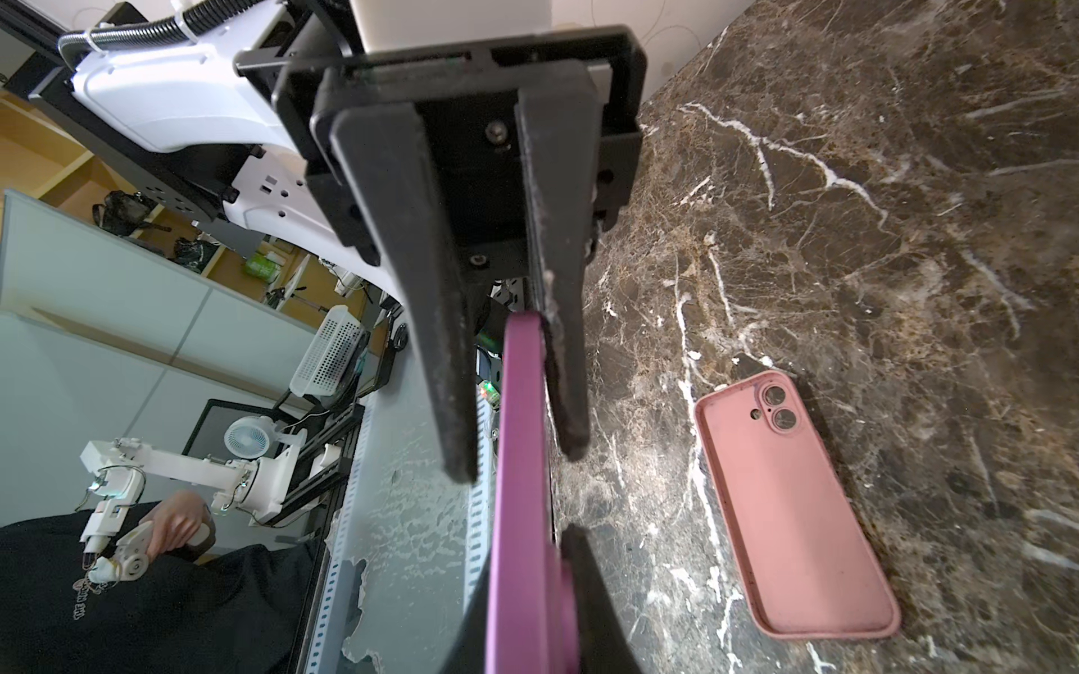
What width must the gripper clear to close on the phone case? (in millimeters)
Answer: 74
please estimate depth for the phone case
(in millimeters)
Answer: 221
